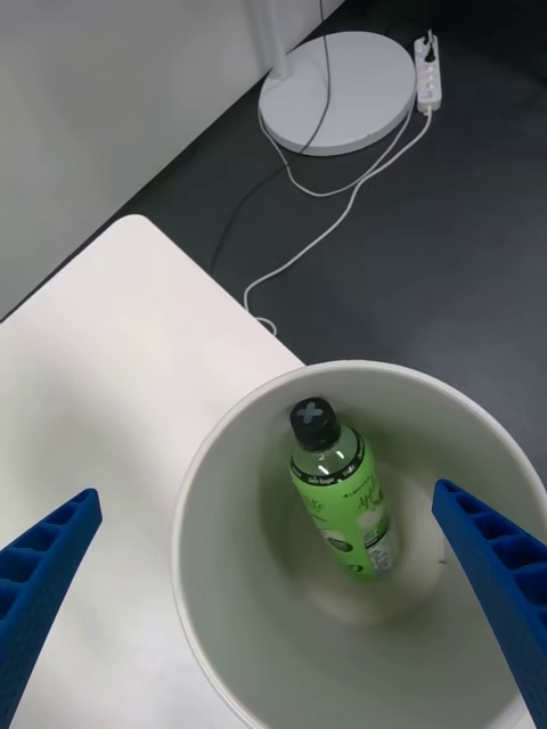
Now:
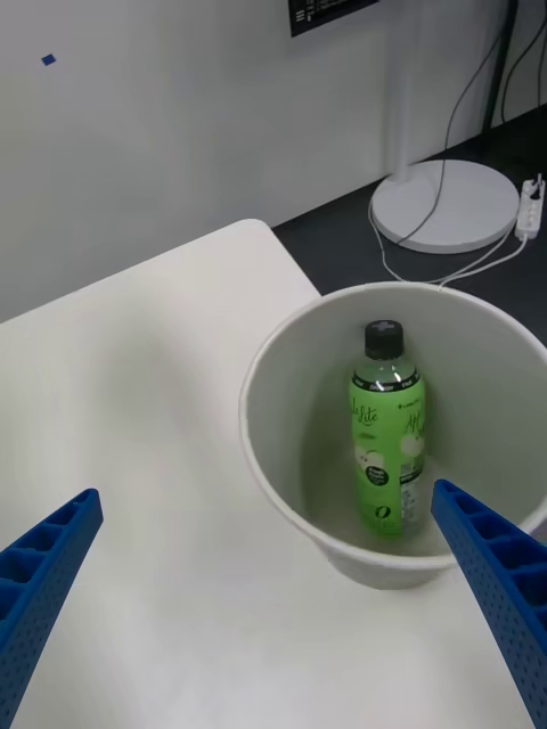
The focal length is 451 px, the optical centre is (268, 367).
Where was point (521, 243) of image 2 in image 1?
[426, 118]
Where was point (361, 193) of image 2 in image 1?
[246, 99]
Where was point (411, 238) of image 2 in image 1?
[313, 143]
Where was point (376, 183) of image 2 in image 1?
[259, 85]
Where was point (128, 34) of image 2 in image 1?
out of view
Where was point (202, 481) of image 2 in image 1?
[169, 556]
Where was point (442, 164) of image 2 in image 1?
[324, 43]
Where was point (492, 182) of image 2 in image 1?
[382, 52]
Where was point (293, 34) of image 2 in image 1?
out of view
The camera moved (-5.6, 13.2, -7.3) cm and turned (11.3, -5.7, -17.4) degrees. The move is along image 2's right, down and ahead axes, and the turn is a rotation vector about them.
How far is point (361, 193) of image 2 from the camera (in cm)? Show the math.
Match in image 1: (246, 99)
Lens distortion: small
With the camera's turn undone = (246, 99) rotated by (-11.3, 5.7, 17.4) degrees = (352, 217)
Parallax in y = 217 − 193 = 24 px
Pixels from centre = 217 − 367 = -150 px
Depth = (focal length × move down − pixels from centre × move ahead) ÷ parallax = (451 × 13.2 − (-150) × (-7.3)) ÷ 24 = (5953.2 − 1095) ÷ 24 = 4858.2 ÷ 24 = 202.4 cm
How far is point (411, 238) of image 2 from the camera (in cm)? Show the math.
Match in image 1: (313, 143)
Lens distortion: small
With the camera's turn undone = (313, 143) rotated by (-11.3, 5.7, 17.4) degrees = (403, 269)
Parallax in y = 269 − 238 = 31 px
Pixels from centre = 269 − 367 = -98 px
Depth = (focal length × move down − pixels from centre × move ahead) ÷ parallax = (451 × 13.2 − (-98) × (-7.3)) ÷ 31 = (5953.2 − 715.4) ÷ 31 = 5237.8 ÷ 31 = 169.0 cm
